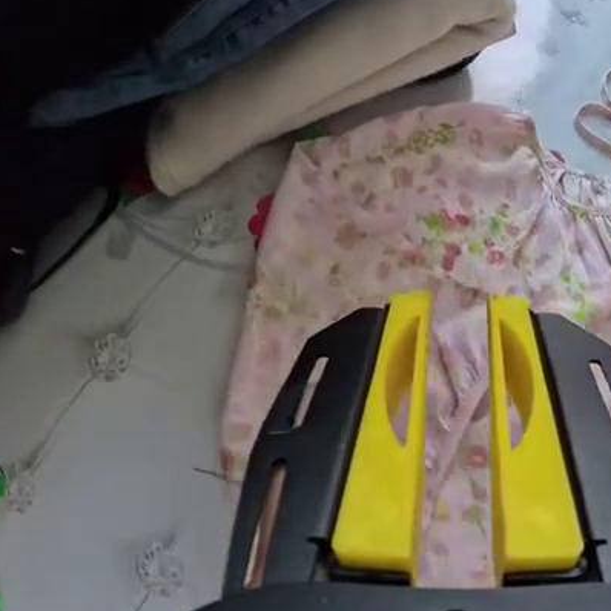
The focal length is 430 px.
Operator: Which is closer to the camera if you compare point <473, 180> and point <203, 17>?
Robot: point <203, 17>
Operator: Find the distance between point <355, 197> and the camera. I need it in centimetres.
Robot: 30.2
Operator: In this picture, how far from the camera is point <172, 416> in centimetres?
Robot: 26.3
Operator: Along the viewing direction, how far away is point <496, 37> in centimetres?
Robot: 24.0
